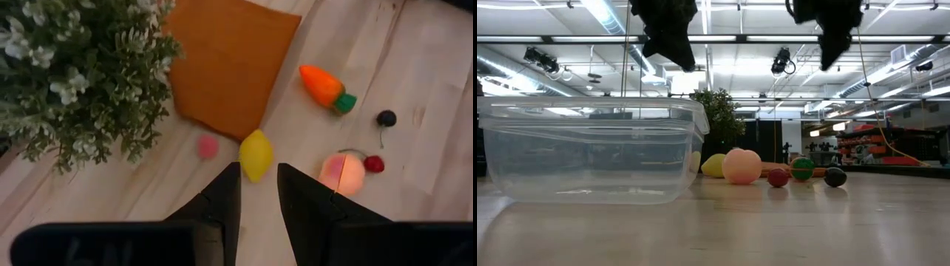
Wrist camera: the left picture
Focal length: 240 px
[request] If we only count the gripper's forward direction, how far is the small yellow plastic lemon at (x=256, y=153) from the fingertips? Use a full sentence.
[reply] The along-axis distance from the fingertips to the small yellow plastic lemon at (x=256, y=153) works out to 0.167 m.
